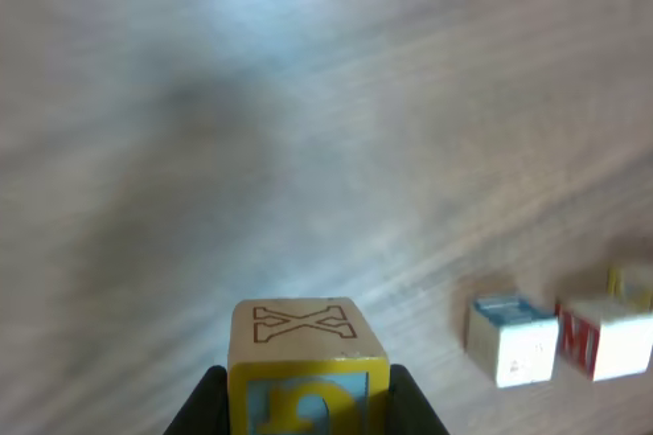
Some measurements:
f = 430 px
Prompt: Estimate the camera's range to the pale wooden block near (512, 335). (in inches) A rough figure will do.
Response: Approximately 8 inches.

